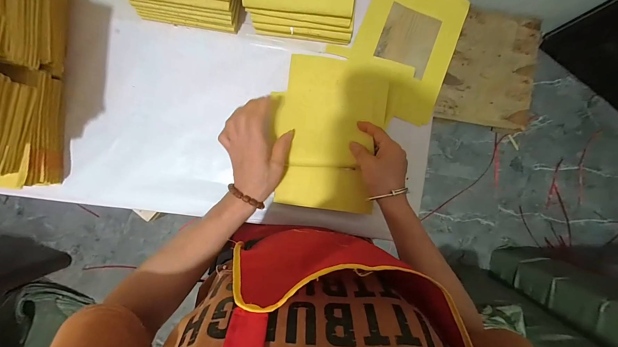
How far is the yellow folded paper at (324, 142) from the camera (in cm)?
40.0
